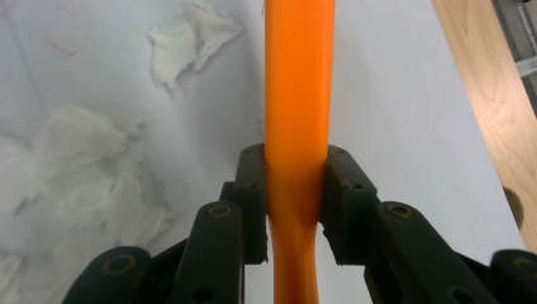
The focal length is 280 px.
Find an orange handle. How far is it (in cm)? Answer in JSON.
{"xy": [299, 23], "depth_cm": 8.0}
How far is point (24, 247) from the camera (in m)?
0.147
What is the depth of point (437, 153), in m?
0.221
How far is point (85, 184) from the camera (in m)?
0.157
